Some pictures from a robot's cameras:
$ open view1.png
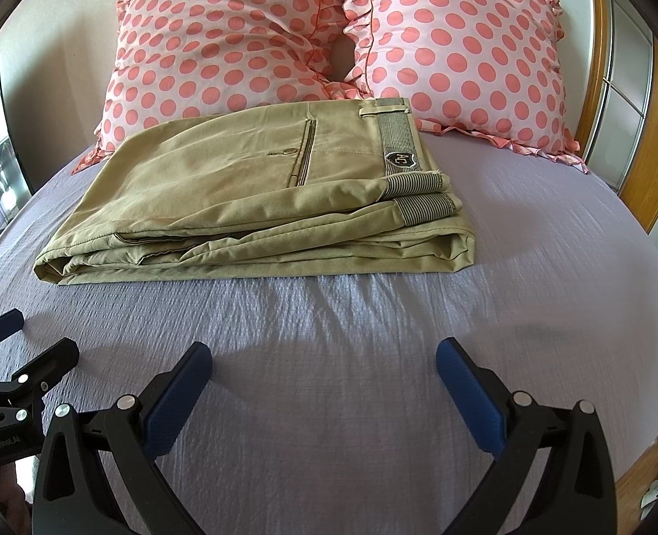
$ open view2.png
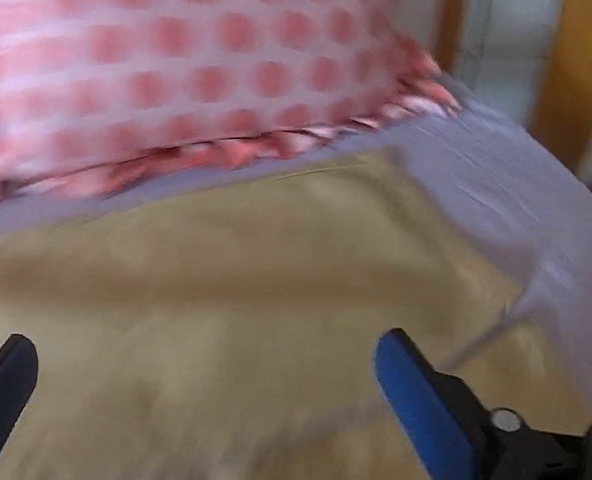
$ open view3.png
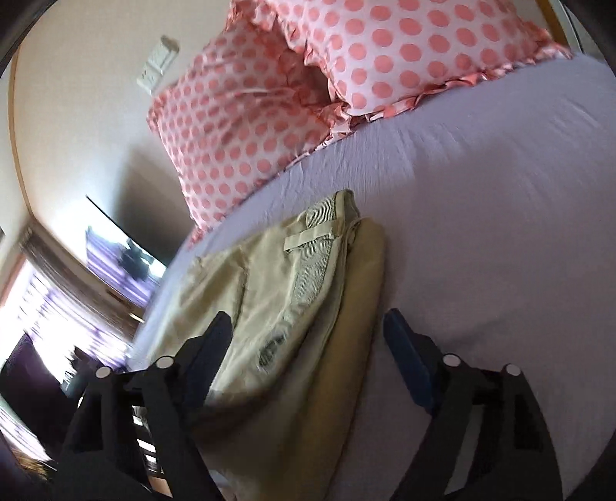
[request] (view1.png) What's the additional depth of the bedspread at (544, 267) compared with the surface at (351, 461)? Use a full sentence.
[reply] Relative to the surface at (351, 461), the bedspread at (544, 267) is further back by 6.6 cm.
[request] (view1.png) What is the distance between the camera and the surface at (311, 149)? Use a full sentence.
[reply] The range from the camera to the surface at (311, 149) is 21.1 cm.
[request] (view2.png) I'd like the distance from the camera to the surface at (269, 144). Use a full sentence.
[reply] By my estimate, the surface at (269, 144) is 33.1 cm from the camera.
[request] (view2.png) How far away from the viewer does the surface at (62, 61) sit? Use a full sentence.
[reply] The distance between the lens and the surface at (62, 61) is 23.2 cm.
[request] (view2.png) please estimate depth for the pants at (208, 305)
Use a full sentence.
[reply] The distance between the camera and the pants at (208, 305) comes out to 22.6 cm.
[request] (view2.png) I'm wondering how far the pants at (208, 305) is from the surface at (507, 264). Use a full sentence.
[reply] A straight line from the surface at (507, 264) to the pants at (208, 305) would be 21.0 cm long.
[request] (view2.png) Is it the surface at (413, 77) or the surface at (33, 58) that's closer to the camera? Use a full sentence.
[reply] Of the surface at (413, 77) and the surface at (33, 58), the lower depth value goes to the surface at (33, 58).
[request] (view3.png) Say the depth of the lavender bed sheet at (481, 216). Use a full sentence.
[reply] Along the camera's viewing axis, the lavender bed sheet at (481, 216) is 11.4 cm out.
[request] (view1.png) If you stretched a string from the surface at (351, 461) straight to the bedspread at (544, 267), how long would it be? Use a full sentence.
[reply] In the real scene, the surface at (351, 461) and the bedspread at (544, 267) are separated by 17.8 cm, point to point.
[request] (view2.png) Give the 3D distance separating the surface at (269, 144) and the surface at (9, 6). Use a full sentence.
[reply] Measured in 3D, the distance from the surface at (269, 144) to the surface at (9, 6) is 23.6 cm.
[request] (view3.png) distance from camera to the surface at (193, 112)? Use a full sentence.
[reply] The surface at (193, 112) is at a depth of 44.7 cm.
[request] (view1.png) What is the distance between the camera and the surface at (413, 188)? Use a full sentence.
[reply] The distance from the camera to the surface at (413, 188) is 13.9 cm.
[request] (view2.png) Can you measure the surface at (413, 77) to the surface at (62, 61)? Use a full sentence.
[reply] Taking depth into account, the surface at (413, 77) and the surface at (62, 61) are 34.5 cm apart.
